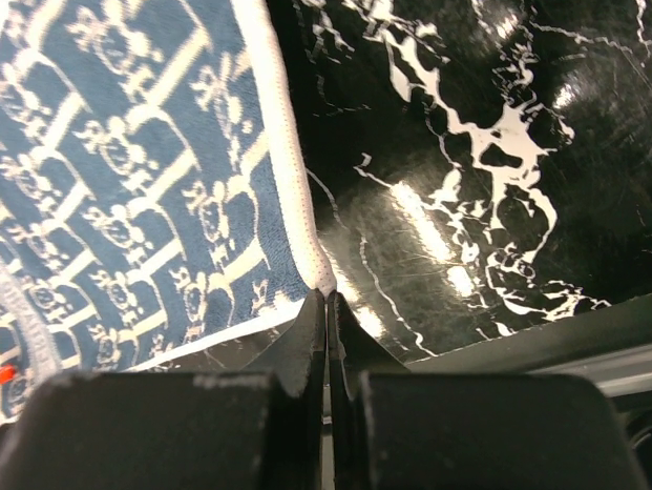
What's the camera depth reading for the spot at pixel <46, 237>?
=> 35.5 centimetres
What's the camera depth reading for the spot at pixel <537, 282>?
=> 20.0 centimetres
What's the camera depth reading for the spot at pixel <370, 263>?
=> 23.5 centimetres
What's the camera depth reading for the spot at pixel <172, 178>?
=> 26.1 centimetres
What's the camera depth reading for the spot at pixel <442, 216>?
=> 20.4 centimetres
